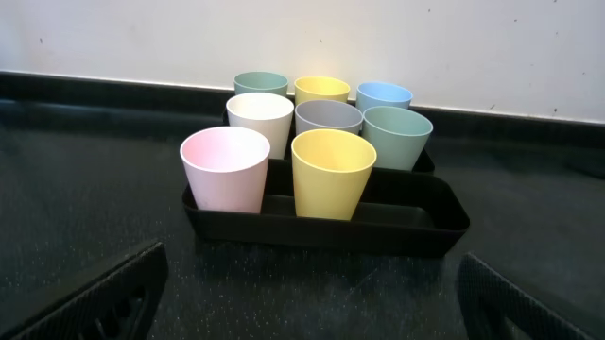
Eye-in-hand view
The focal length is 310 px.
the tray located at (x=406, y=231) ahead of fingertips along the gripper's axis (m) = 0.15
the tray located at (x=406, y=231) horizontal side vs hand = right
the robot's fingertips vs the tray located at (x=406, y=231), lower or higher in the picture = lower
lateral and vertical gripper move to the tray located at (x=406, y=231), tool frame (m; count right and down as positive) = 0.09, 0.10
